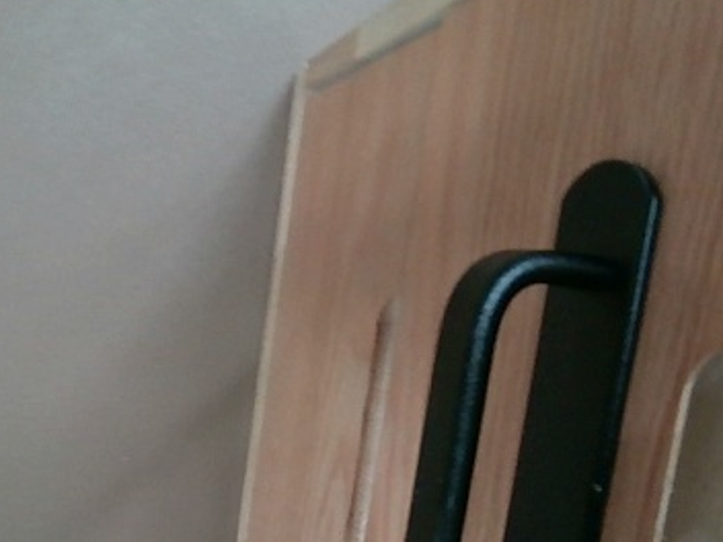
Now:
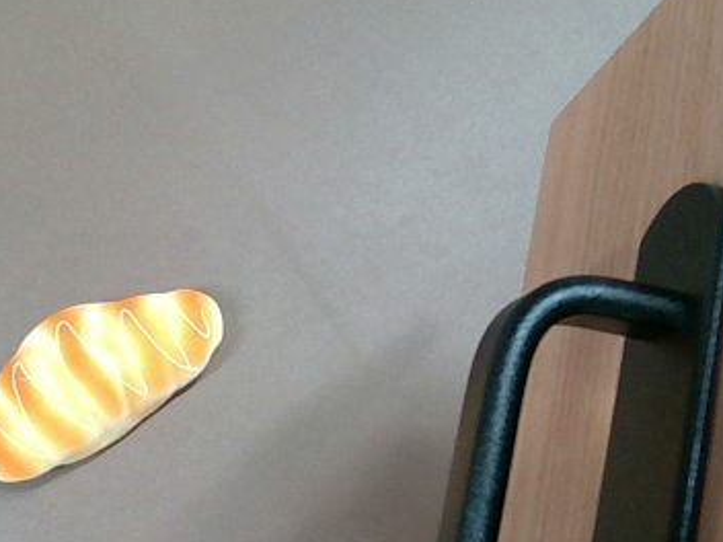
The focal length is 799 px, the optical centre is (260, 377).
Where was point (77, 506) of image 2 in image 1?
out of view
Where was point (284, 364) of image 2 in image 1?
out of view
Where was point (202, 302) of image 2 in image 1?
out of view
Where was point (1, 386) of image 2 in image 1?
out of view
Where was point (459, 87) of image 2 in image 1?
out of view
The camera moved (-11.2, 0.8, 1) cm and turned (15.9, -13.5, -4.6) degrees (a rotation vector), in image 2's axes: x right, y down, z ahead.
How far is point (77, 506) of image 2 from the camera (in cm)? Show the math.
Match in image 1: out of view, so can't triangulate
Depth by eye ≈ 37.7 cm
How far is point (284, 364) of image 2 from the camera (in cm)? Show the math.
Match in image 1: out of view, so can't triangulate
Depth by eye ≈ 38.7 cm
